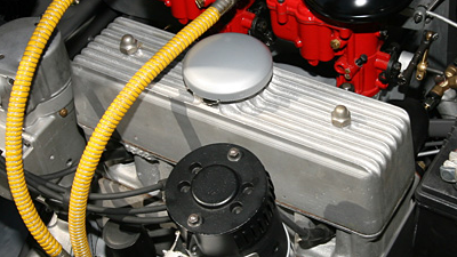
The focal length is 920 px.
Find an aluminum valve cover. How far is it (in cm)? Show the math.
Position in the image: (261, 126)
Edge pixels: (74, 65), (410, 179)
Size in pixels = √((410 − 74)² + (179 − 65)²) = 355 px
Real size ≈ 39.0 cm
Distance from the camera = focal length × real size / size in pixels = 920 × 39.0 / 355 = 101.1 cm
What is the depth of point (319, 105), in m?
1.00
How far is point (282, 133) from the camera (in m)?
0.98
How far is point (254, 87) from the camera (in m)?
0.99
